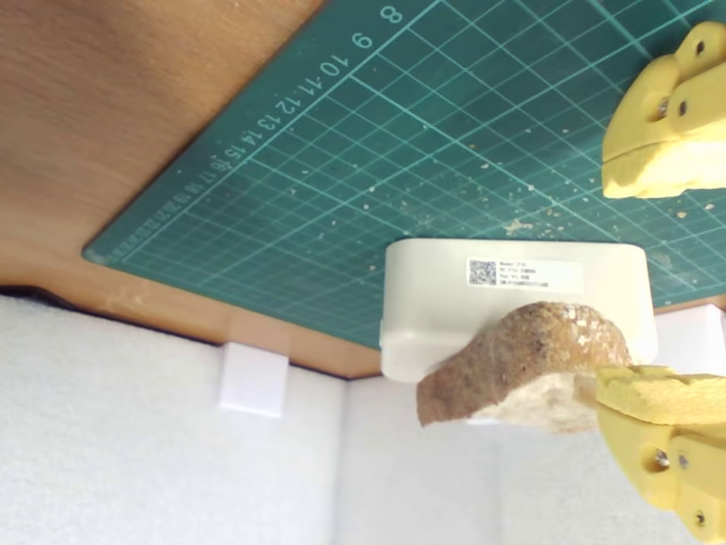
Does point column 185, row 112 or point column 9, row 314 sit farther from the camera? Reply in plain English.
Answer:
Probably point column 9, row 314.
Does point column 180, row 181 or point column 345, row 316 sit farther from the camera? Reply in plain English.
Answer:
Probably point column 345, row 316.
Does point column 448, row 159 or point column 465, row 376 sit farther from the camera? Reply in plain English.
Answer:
Probably point column 465, row 376.
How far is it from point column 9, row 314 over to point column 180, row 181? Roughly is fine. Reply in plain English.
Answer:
It comes to 11 inches.
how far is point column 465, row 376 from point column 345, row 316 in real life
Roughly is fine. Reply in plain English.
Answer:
Around 7 inches, point to point.
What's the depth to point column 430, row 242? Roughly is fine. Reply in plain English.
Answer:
Around 12 inches.
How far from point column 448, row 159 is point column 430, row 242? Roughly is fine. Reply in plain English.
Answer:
About 3 inches, straight-line.
